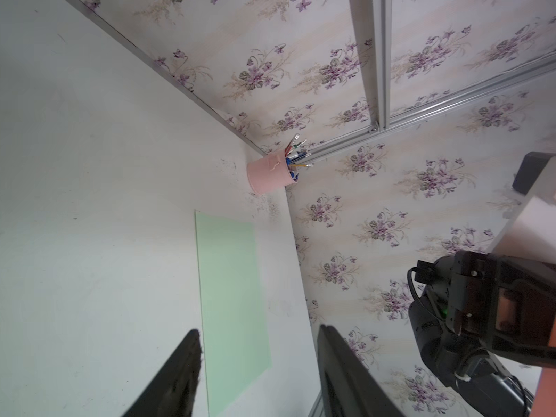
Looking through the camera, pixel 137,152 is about 12.9 in away.
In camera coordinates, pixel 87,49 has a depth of 11.5 in.
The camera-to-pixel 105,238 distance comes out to 10.2 in.
